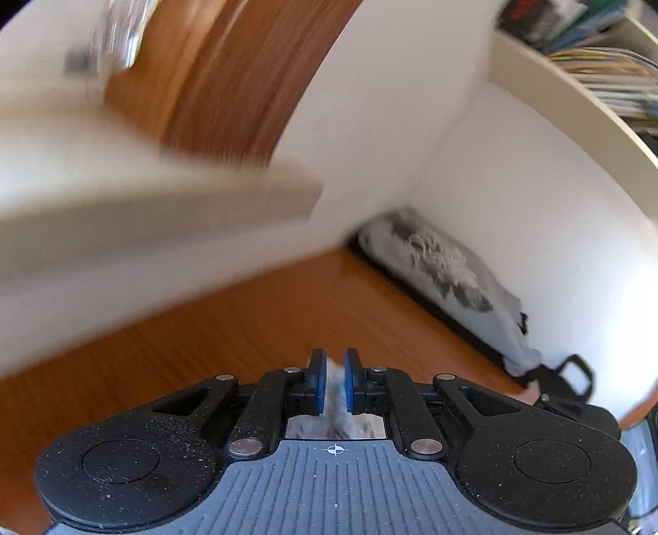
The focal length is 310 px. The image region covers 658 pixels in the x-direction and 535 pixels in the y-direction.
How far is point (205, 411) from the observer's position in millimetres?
67

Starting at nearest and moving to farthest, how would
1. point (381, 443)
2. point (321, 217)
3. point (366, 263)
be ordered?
1. point (381, 443)
2. point (321, 217)
3. point (366, 263)

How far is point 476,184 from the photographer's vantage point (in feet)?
2.11

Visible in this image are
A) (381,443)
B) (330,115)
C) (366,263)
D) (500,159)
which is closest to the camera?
(381,443)

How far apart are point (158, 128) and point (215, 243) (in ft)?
0.35

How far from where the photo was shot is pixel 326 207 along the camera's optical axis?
0.33 m

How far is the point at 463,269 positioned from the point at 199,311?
0.47 m

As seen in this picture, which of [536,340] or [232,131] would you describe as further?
[536,340]

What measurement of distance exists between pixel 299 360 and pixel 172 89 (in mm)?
194

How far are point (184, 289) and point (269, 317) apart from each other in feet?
0.24

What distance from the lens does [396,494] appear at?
4.6cm

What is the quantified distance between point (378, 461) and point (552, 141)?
770 millimetres

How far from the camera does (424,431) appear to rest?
2.47 inches

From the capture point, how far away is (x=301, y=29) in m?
0.12

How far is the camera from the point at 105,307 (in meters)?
0.14

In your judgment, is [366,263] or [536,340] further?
[536,340]

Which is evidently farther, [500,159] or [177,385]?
[500,159]

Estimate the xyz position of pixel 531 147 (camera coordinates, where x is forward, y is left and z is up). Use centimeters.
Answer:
(55.8, -45.2, 30.2)

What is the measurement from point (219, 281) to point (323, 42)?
0.19 m

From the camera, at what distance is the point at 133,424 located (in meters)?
0.06

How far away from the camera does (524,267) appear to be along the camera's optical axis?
0.64 m

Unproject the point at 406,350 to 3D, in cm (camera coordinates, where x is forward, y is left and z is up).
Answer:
(31.6, -7.5, -7.7)

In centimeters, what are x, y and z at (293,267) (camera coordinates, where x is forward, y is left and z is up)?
(32.8, 4.8, 1.1)
